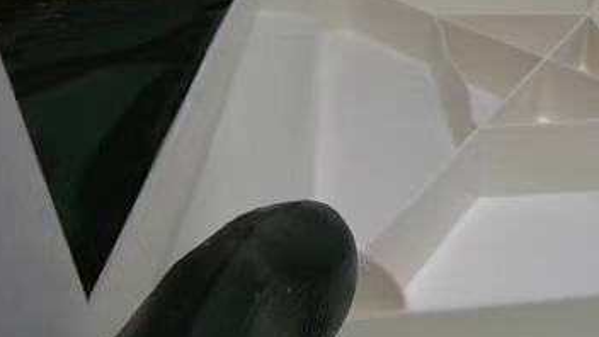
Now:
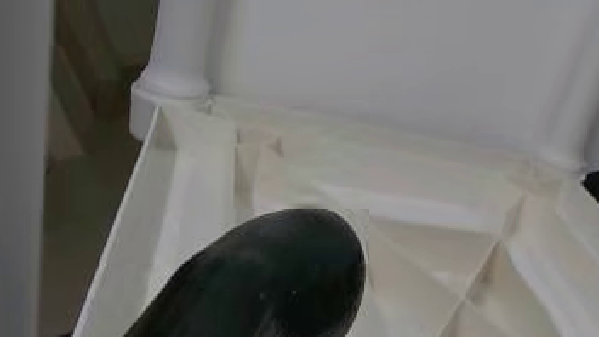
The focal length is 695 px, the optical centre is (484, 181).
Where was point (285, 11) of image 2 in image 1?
out of view
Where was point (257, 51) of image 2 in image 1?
out of view
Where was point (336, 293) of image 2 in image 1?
on the gripper
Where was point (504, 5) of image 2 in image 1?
out of view
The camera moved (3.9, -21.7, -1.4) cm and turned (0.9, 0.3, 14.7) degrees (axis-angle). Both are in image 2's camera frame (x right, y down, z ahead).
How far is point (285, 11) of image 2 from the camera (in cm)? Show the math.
Match in image 1: out of view, so can't triangulate
Depth ≈ 51.6 cm
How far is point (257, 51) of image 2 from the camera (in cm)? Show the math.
Match in image 1: out of view, so can't triangulate
Depth ≈ 52.1 cm
